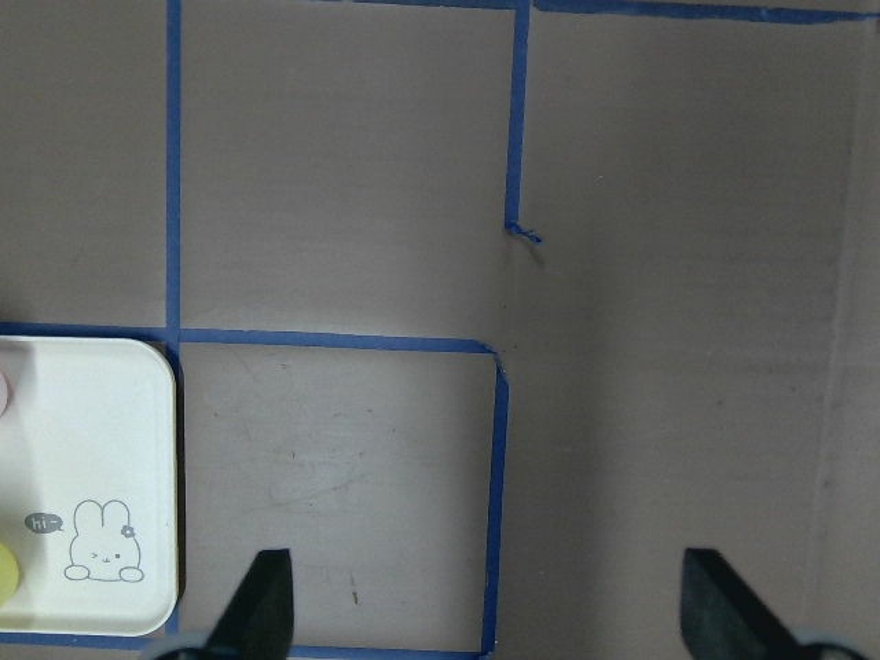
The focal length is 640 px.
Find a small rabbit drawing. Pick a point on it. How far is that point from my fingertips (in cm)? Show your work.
Where the fingertips would meet: at (492, 561), depth ≈ 16.0 cm
Small rabbit drawing: at (105, 550), depth ≈ 47.7 cm
Forward = object depth - fingertip depth = 47.7 - 16.0 = 31.7 cm
Right of the fingertips ≈ -26.6 cm
Down from the fingertips ≈ 10.6 cm
Total distance = √(forward² + right² + down²) = √(31.7² + (-26.6)² + 10.6²) = 42.7 cm
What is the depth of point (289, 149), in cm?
45.0
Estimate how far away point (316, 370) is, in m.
0.465
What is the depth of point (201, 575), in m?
0.481
